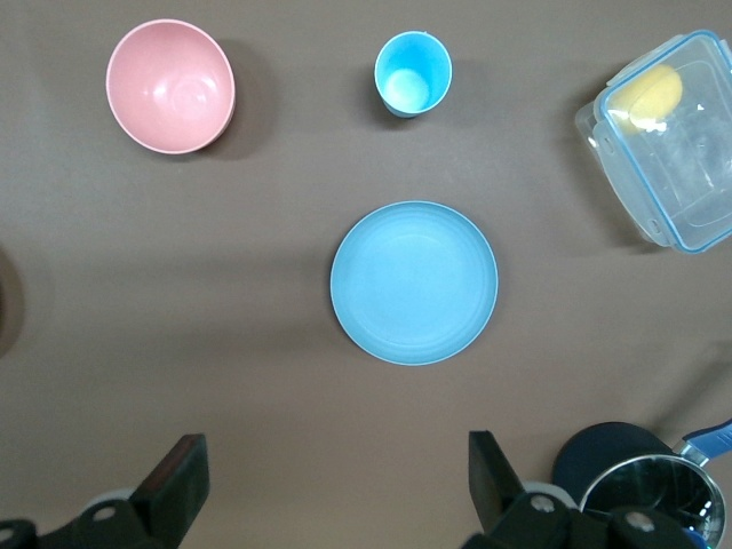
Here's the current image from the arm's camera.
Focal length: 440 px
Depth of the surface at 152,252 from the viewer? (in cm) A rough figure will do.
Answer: 54 centimeters
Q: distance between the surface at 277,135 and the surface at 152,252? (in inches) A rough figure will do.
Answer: 8 inches
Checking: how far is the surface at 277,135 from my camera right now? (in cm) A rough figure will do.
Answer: 52 centimeters
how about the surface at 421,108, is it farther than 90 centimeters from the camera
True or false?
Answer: false
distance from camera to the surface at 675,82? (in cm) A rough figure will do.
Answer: 44 centimeters
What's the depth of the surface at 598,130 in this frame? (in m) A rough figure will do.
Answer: 0.45 meters
